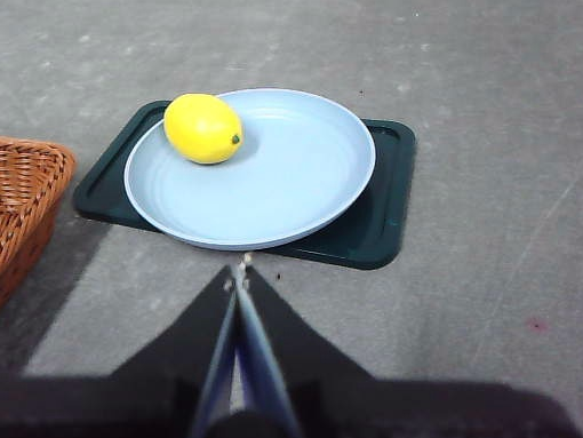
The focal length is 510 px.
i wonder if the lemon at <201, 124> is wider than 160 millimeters no
